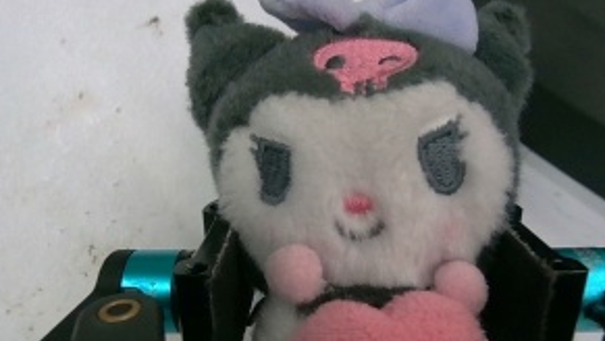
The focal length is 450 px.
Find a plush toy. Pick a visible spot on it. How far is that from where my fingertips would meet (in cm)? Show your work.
Where the fingertips would meet: pixel (344, 244), depth ~ 11.2 cm
Plush toy: pixel (356, 113), depth ~ 8.0 cm
Ahead = object depth - fingertip depth = 8.0 - 11.2 = -3.2 cm
Right of the fingertips ~ 0.0 cm
Down from the fingertips ~ -2.6 cm
Distance = sqrt(ahead**2 + right**2 + down**2) = sqrt((-3.2)**2 + 0.0**2 + (-2.6)**2) = 4.1 cm
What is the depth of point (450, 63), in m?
0.085
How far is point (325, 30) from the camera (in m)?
0.094
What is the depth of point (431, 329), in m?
0.069
